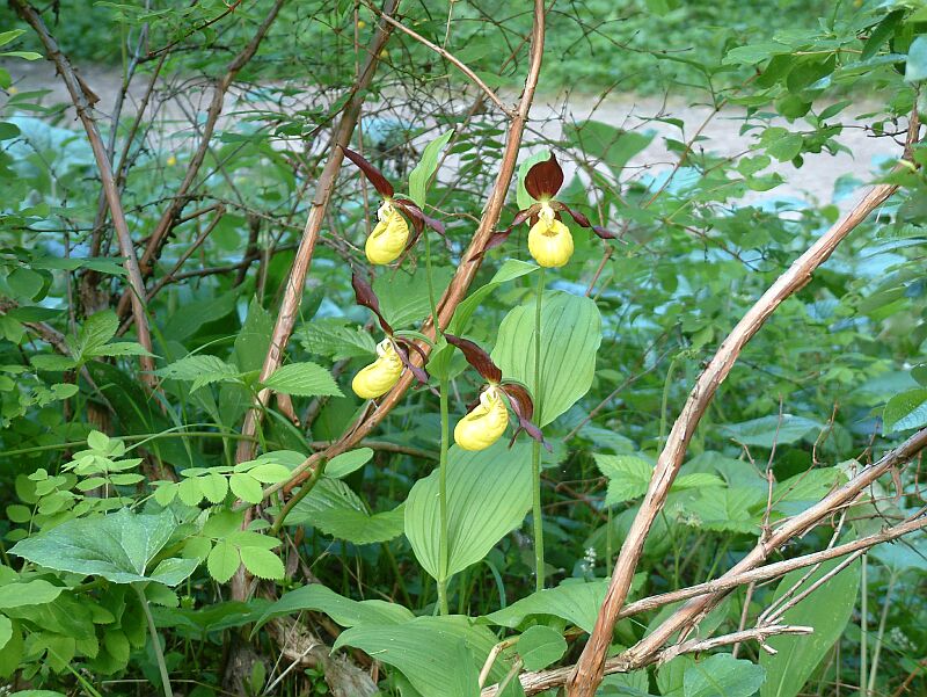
[request] what length is the broad green leaf at (106, 547)
(in cm) Just the number.
[reply] 10.8
[request] In this picture, how far from the camera is the green pleated leaf at (336, 608)? (in cm) Just the number.
[reply] 89.6
[request] Looking at this photo, what's the depth of the dried stick on ground at (692, 419)? (in cm) Just the number.
[reply] 83.8
[request] The broad green leaf at (106, 547) is how far from the camera? (in cm) Just the number.
[reply] 82.6
